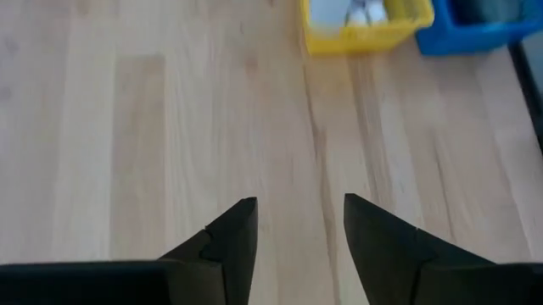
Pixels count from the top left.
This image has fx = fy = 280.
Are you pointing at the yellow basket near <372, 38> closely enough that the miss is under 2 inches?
no
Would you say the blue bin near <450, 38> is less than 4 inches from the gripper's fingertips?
no
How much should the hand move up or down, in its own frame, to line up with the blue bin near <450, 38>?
up: 2.8 inches
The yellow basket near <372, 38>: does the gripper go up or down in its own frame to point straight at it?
up
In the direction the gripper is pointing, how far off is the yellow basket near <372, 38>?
7.0 inches
